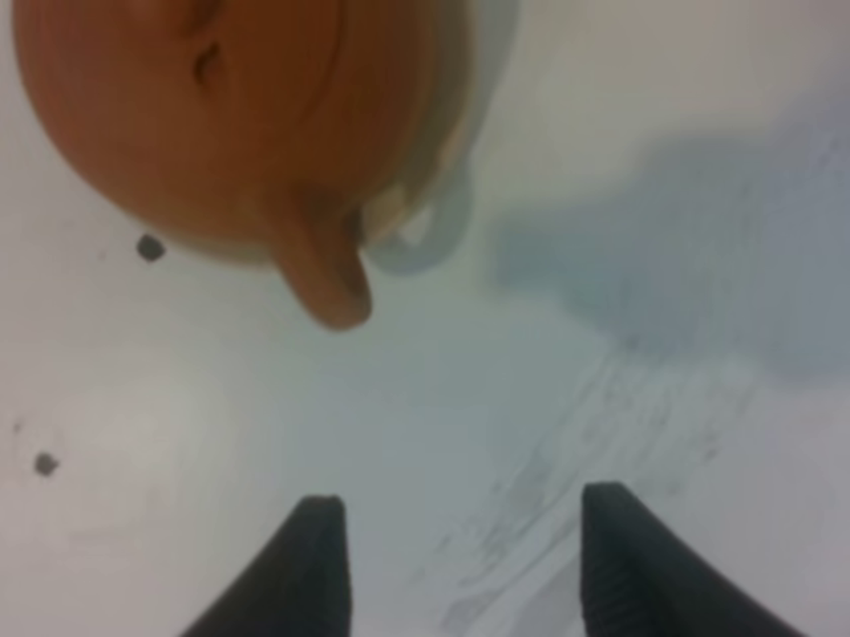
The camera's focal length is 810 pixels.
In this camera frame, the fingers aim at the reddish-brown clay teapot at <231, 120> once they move up.
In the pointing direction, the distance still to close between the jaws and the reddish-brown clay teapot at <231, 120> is sixty-two millimetres.
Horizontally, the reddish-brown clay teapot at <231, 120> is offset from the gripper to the left.
